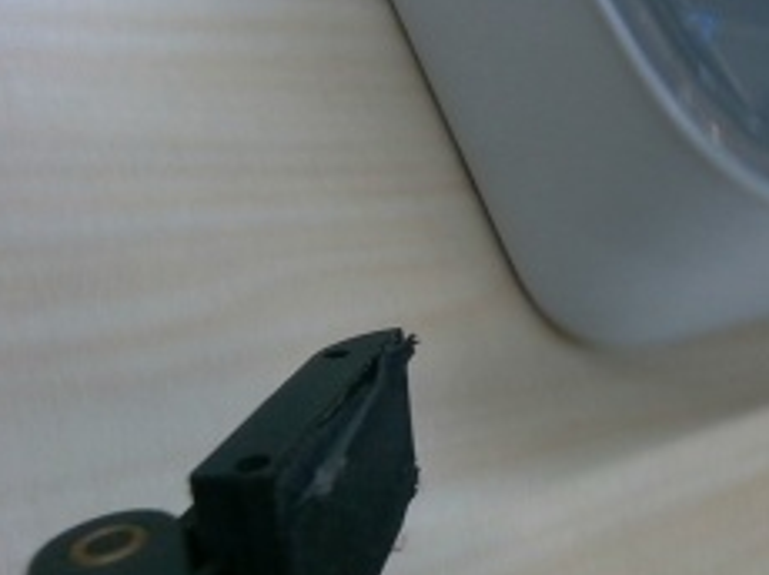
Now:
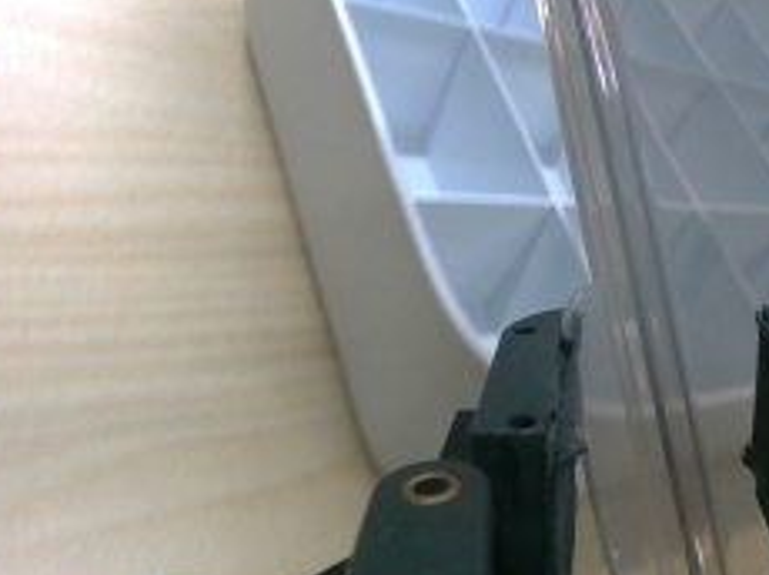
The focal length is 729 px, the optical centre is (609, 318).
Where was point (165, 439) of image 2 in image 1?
[334, 265]
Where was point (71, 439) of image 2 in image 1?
[250, 261]
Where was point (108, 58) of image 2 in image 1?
out of view
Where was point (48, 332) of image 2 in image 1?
[207, 158]
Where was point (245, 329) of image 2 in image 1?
[388, 163]
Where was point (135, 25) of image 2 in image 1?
out of view
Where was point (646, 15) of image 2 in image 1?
out of view
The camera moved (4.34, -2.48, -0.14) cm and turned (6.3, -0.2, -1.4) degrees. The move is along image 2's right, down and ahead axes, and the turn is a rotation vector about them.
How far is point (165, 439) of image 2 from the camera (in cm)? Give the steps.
Same point in image 1: (334, 265)
Lens distortion: small
With the camera's turn undone = (334, 265) rotated by (-6.3, 0.2, 1.4) degrees = (338, 339)
Disparity in x = 338 − 165 = 173 px
Pixels from centre = 338 − 609 = -271 px
Depth = (focal length × move right − pixels from centre × move ahead) ÷ disparity = (729 × 4.34 − (-271) × (-0.14)) ÷ 173 = (3163.86 − 37.94) ÷ 173 = 3125.92 ÷ 173 = 18.1 cm
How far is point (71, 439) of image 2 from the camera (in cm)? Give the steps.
Same point in image 1: (250, 261)
Lens distortion: small
With the camera's turn undone = (250, 261) rotated by (-6.3, 0.2, 1.4) degrees = (255, 333)
Disparity in x = 255 − 71 = 184 px
Pixels from centre = 255 − 609 = -354 px
Depth = (focal length × move right − pixels from centre × move ahead) ÷ disparity = (729 × 4.34 − (-354) × (-0.14)) ÷ 184 = (3163.86 − 49.56) ÷ 184 = 3114.3 ÷ 184 = 16.9 cm
